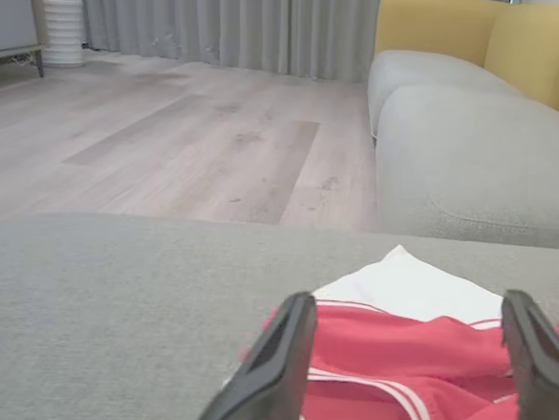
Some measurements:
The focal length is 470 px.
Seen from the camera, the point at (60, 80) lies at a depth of 2.9 meters.
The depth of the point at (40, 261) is 0.4 meters.
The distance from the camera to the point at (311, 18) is 3.6 meters.
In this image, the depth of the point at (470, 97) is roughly 1.3 meters.
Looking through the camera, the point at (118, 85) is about 2.8 meters away.
